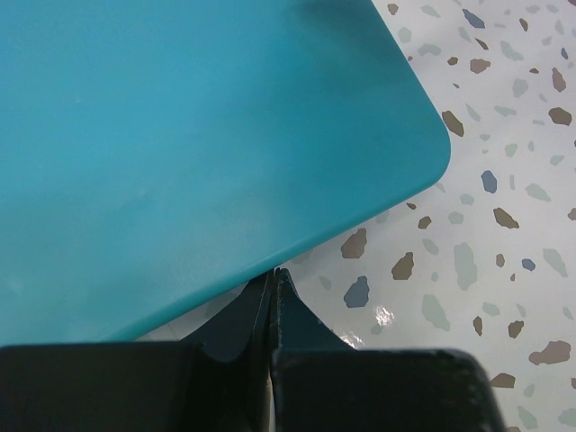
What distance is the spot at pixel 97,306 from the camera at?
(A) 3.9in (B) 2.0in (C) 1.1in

(A)

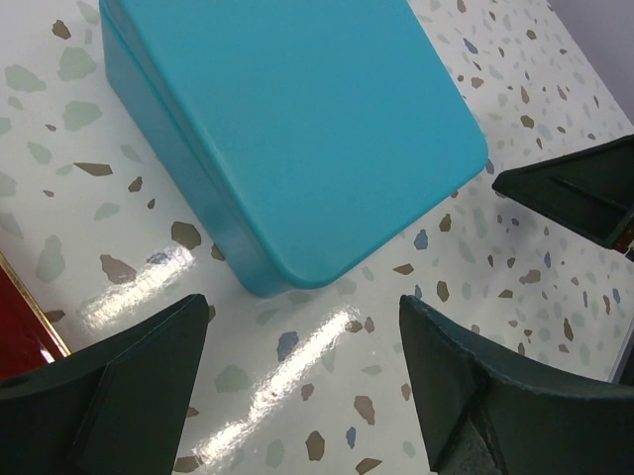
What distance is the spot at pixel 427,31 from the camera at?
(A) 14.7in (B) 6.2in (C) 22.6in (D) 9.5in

(A)

